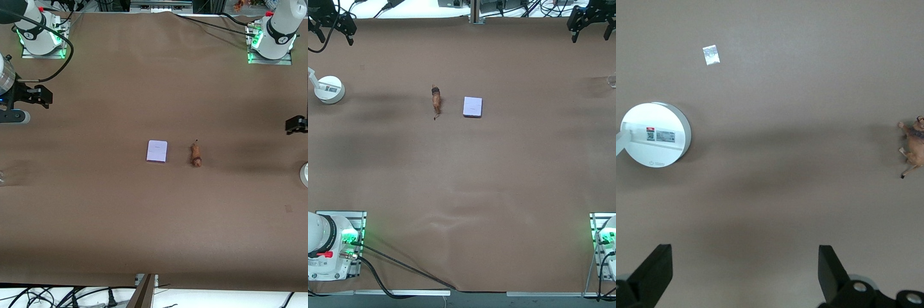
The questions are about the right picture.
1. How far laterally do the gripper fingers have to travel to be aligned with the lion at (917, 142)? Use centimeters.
27.7 centimeters right
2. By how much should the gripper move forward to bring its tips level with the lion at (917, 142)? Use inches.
10.5 inches
